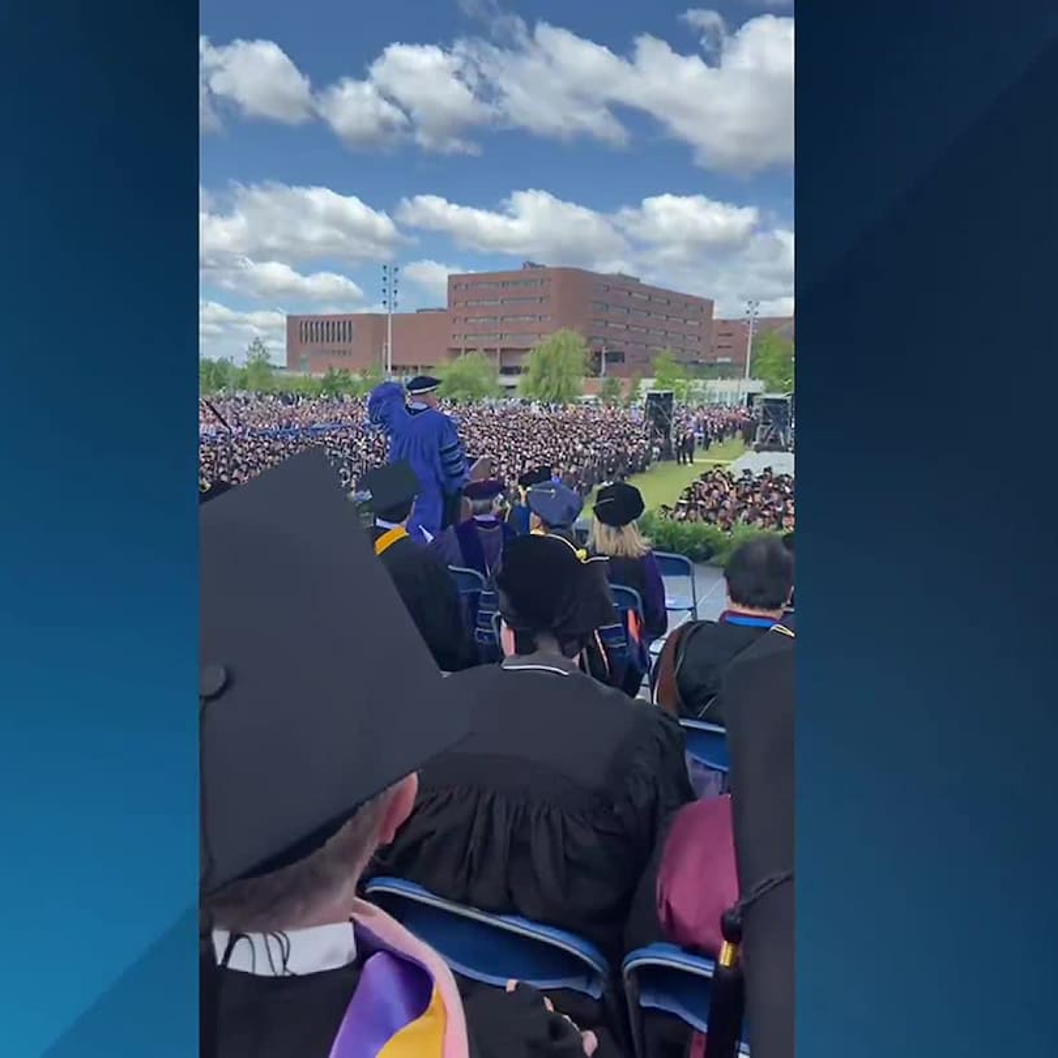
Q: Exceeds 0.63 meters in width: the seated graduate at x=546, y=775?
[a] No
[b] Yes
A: a
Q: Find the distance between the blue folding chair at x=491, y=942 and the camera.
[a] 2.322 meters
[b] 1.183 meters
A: a
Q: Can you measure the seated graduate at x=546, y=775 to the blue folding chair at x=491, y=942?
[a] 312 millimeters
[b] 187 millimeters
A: a
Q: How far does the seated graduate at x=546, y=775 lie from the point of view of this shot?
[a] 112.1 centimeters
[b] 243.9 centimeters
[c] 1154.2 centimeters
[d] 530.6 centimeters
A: b
